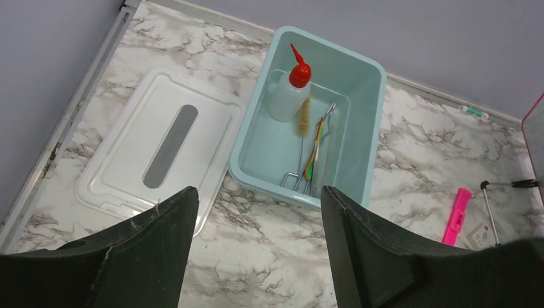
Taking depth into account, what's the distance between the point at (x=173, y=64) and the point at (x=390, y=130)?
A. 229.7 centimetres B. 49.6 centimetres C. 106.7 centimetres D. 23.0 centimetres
B. 49.6 centimetres

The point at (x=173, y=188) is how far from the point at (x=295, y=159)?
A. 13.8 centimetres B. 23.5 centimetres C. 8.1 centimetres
B. 23.5 centimetres

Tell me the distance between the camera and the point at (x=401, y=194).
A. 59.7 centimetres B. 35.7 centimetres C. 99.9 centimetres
A. 59.7 centimetres

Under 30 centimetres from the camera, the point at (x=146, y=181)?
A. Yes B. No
B. No

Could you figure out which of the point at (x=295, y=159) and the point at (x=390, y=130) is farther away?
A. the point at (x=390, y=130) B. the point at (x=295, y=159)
A. the point at (x=390, y=130)

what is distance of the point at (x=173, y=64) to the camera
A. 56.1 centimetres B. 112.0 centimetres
A. 56.1 centimetres

